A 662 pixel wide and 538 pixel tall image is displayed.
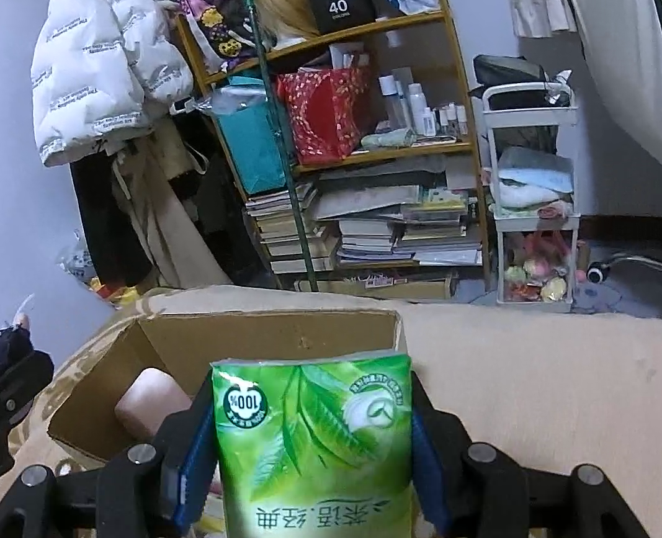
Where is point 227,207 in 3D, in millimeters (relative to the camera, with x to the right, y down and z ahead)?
(-344, -207, 1237)

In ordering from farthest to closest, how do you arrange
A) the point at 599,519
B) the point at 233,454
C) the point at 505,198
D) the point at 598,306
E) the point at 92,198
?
the point at 92,198 → the point at 598,306 → the point at 505,198 → the point at 233,454 → the point at 599,519

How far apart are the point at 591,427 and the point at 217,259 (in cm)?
117.5

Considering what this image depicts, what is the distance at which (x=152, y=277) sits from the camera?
3.826ft

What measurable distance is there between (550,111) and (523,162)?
0.20 m

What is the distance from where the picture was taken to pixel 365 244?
1110mm

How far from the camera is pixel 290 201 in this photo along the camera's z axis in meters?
1.04

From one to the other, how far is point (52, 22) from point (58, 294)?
893mm

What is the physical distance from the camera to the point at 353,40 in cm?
87.3

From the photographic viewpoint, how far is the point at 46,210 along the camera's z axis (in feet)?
3.39

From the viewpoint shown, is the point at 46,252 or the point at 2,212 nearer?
the point at 2,212

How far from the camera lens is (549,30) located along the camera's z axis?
0.68 metres

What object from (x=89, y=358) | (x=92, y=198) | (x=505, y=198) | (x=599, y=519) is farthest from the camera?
(x=92, y=198)

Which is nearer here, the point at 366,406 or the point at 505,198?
the point at 366,406

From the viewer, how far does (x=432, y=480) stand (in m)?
0.07

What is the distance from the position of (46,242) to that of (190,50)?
2.586ft

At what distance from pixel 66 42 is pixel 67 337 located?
3.214 feet

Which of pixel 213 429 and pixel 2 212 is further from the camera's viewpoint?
pixel 2 212

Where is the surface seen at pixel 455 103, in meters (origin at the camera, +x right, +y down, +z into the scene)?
(0.341, -0.452, 0.938)

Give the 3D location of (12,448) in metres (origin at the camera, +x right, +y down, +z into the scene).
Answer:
(-0.455, 0.257, 0.360)

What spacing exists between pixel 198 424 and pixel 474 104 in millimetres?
888

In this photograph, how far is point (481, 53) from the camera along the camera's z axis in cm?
91.7

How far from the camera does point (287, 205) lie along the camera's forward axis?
1.06m
